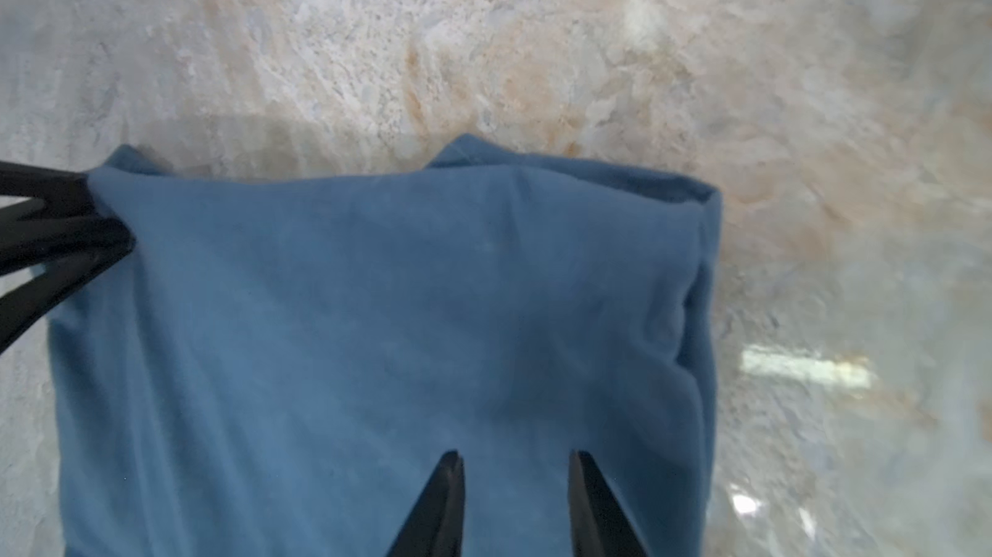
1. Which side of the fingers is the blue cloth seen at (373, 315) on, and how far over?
5.0 cm left to line up with the blue cloth seen at (373, 315).
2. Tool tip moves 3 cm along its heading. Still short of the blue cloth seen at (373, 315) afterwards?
yep
